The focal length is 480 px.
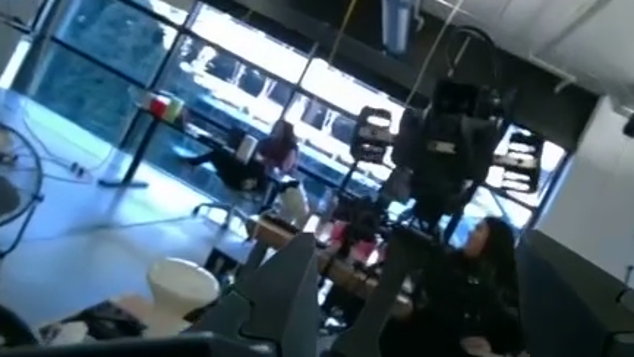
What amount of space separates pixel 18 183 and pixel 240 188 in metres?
2.038

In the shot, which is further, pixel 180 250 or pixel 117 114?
pixel 117 114

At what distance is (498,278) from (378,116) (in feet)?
5.443

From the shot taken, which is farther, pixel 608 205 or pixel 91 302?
pixel 608 205

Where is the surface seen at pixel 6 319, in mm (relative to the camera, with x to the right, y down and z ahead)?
(-369, 169, 607)

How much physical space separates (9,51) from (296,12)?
2534 millimetres

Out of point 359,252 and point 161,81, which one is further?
point 161,81

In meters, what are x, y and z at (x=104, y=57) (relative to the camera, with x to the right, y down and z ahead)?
(-2.092, -1.202, 4.951)

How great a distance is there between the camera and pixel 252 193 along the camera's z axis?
4.441 meters

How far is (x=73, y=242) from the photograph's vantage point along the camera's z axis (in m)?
3.084

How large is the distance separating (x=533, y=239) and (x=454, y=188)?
0.371 m

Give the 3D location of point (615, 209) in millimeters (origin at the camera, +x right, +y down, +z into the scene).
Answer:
(2660, 282, 3950)

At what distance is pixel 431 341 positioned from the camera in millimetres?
1960

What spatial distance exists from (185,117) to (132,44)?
109.6cm

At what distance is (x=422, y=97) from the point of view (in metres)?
4.709

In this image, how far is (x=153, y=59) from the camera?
490.9 cm

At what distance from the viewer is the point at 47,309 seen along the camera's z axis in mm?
2338

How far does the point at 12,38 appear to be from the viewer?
4200 millimetres

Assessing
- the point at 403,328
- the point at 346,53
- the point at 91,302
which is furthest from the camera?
the point at 346,53

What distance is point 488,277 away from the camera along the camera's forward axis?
194.3cm

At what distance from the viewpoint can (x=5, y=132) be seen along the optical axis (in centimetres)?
259.8

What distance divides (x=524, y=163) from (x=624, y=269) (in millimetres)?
4323

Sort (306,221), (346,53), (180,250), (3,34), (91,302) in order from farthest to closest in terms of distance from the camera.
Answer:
(346,53), (3,34), (180,250), (91,302), (306,221)
